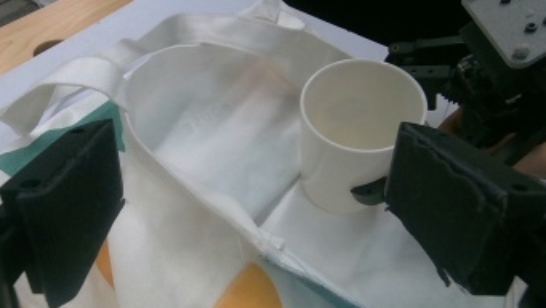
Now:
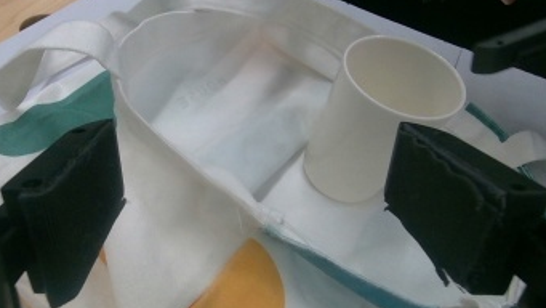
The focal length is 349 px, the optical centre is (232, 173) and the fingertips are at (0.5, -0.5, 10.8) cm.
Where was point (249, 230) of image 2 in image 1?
[249, 256]
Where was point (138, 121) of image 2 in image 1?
[143, 150]
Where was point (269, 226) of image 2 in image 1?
[269, 254]
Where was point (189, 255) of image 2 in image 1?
[193, 279]
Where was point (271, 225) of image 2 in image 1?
[270, 252]
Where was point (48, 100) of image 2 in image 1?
[60, 126]
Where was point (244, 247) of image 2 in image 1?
[245, 271]
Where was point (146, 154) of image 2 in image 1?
[151, 180]
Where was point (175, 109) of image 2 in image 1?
[180, 136]
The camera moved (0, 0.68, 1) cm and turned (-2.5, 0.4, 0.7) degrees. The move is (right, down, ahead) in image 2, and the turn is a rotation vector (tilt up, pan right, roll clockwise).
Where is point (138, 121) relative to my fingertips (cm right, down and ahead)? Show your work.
In image 1: (143, 150)
Lens distortion: small
Corrected for the turn = (143, 150) rotated by (2.5, -0.4, -0.7) degrees = (140, 136)
Disparity in y = 136 - 121 = 15 px
Pixels from centre = 136 - 173 = -37 px
Depth = (focal length × move down - pixels from centre × move ahead) / disparity = (349 × 0.68 - (-37) × 1) / 15 = (237.32 - (-37)) / 15 = 274.32 / 15 = 18.3 cm
Right of the camera = (x - centre x) × depth / focal length = (138 - 232) × 18.3 / 349 = -4.9 cm
Down from the camera = (y - centre y) × depth / focal length = (121 - 173) × 18.3 / 349 = -2.7 cm
From the fingertips = (right, down, depth) - fingertips = (-4.9, -2.7, 18.3) - (0.5, -0.5, 10.8) = (-5.4, -2.2, 7.5) cm
If I closed now, would that point be between the fingertips? no
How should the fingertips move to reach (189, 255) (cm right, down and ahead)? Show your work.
In image 1: (193, 279)
Lens distortion: small
Corrected for the turn = (193, 279) rotated by (2.5, -0.4, -0.7) degrees = (192, 263)
Disparity in y = 263 - 255 = 8 px, too small to triangulate
Depth by eye ≈ 18.4 cm
Right of the camera = (x - centre x) × depth / focal length = (189 - 232) × 18.4 / 349 = -2.3 cm
Down from the camera = (y - centre y) × depth / focal length = (255 - 173) × 18.4 / 349 = 4.3 cm
From the fingertips = (right, down, depth) - fingertips = (-2.3, 4.3, 18.4) - (0.5, -0.5, 10.8) = (-2.8, 4.8, 7.6) cm
If I closed now, would that point be between the fingertips? no
